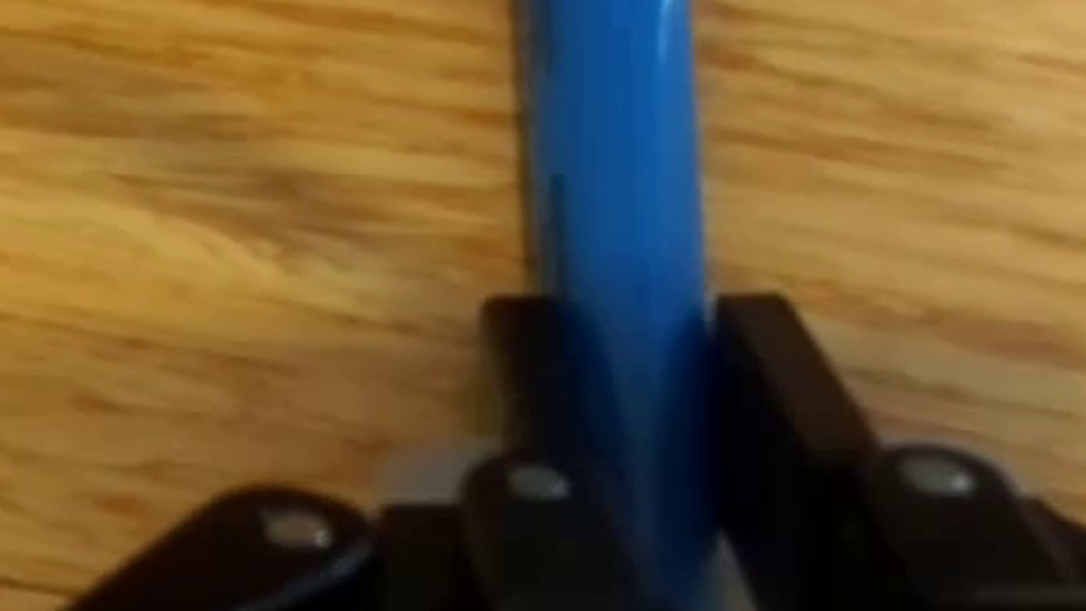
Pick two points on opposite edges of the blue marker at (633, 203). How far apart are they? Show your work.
Actual size: about 1.8 cm
Opposite edges: (526, 210), (702, 200)
Size in pixels = sqrt((702 - 526)^2 + (210 - 200)^2) = 176 px
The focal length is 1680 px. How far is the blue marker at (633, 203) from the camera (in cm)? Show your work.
Distance from the camera = focal length * actual size / size in pixels = 1680 * 1.8 / 176 = 17.2 cm
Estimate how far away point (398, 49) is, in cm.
18.9
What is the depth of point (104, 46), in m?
0.189
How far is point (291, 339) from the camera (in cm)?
18.1
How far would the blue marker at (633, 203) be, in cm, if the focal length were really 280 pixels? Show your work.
Distance from the camera = focal length * actual size / size in pixels = 280 * 1.8 / 176 = 2.9 cm
